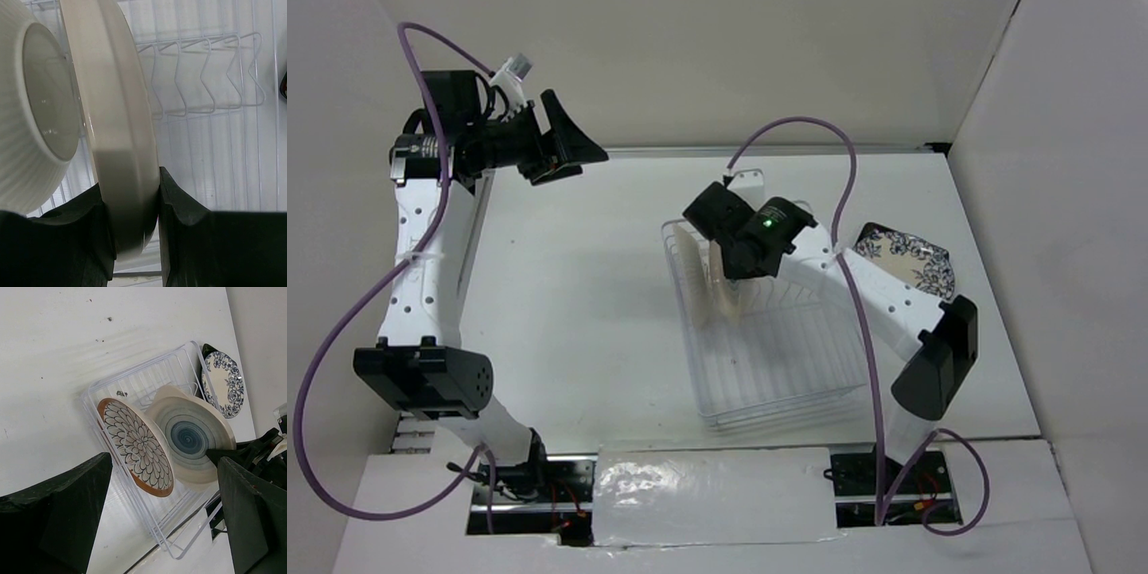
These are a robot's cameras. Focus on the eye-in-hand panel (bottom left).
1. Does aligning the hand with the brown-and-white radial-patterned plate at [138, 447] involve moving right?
no
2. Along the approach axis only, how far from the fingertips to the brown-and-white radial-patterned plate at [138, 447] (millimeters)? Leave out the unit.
188
